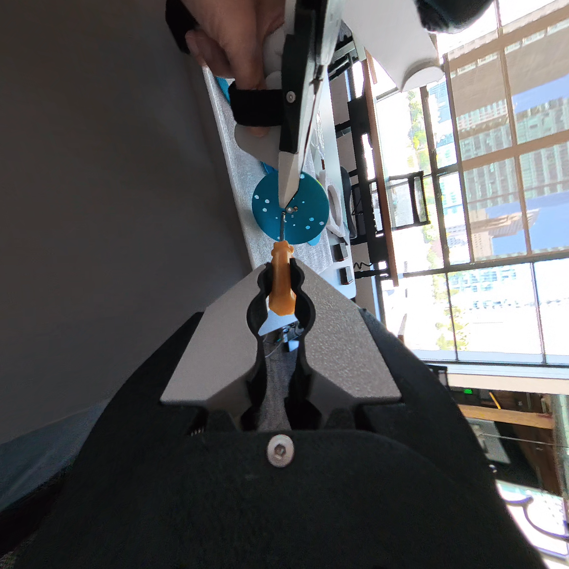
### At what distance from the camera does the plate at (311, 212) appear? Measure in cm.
I'd say 24.1 centimetres.

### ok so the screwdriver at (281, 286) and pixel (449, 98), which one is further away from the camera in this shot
The more distant is pixel (449, 98).

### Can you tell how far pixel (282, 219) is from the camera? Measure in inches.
Maybe 9.1 inches.

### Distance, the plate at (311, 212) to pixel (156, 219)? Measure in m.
It's about 0.142 metres.

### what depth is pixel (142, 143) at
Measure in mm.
I'd say 156 millimetres.

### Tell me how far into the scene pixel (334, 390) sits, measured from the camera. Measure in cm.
It's 6.6 centimetres away.

